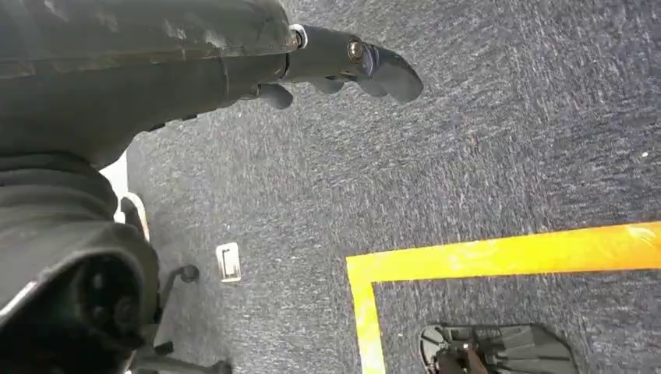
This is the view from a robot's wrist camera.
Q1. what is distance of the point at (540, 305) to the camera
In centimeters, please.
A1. The point at (540, 305) sits about 51.2 centimeters away.

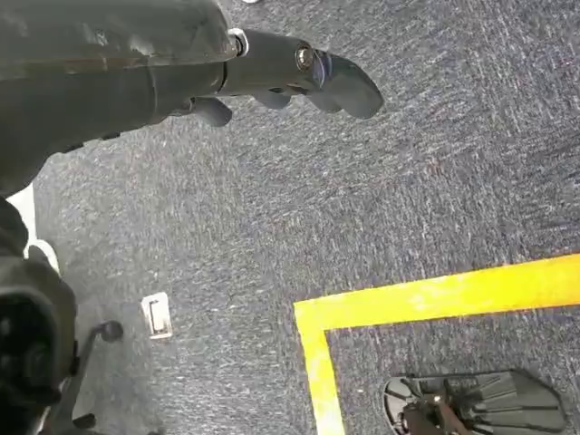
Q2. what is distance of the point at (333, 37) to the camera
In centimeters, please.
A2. The point at (333, 37) sits about 70.7 centimeters away.

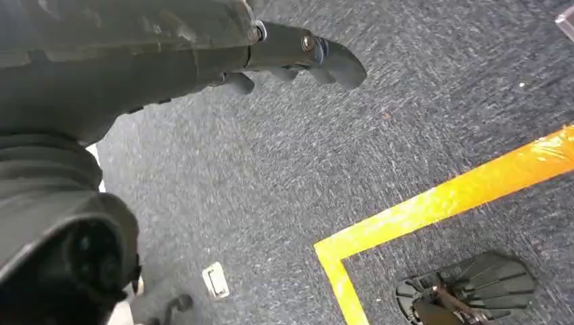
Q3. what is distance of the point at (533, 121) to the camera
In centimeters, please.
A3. The point at (533, 121) sits about 45.8 centimeters away.

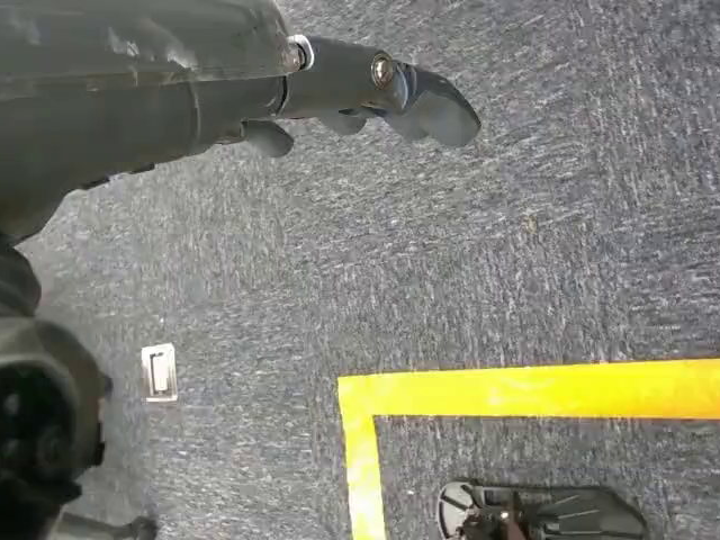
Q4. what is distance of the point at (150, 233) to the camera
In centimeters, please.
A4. The point at (150, 233) sits about 106.3 centimeters away.

